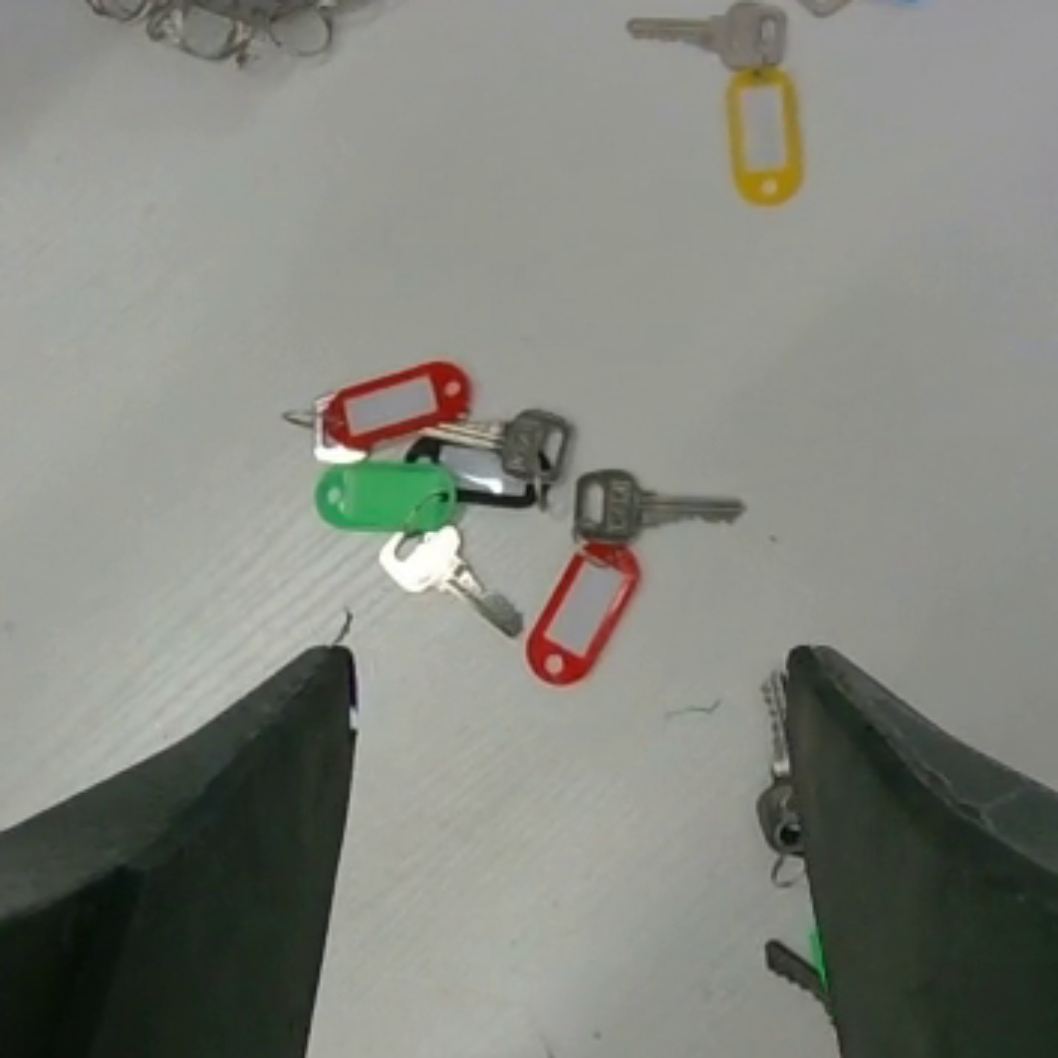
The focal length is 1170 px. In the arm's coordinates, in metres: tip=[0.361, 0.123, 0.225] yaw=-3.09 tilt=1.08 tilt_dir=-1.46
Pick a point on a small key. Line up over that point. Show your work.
Small key: pixel (748, 37)
Going straight down, the gripper lands at: (658, 719)
Offset right in the picture: about 0.034 m
Offset up in the picture: about 0.228 m
Picture right, in the arm's axes = (cos(yaw), sin(yaw)) = (cos(-3.09), sin(-3.09)) = (-0.999, -0.052)
Picture up, in the arm's axes = (-sin(yaw), cos(yaw)) = (0.052, -0.999)
Move = offset right * picture right + offset up * picture up = 0.034 * (-0.999, -0.052) + 0.228 * (0.052, -0.999) = (-0.022, -0.230) m
Goal = tip + move = (0.361, 0.123) + (-0.022, -0.230) = (0.339, -0.107) m
Length of the move = sqrt((-0.022)^2 + (-0.230)^2) = 0.231 m
Lined up before moving (within 0.02 m)? 0.231 >= 0.02, so no
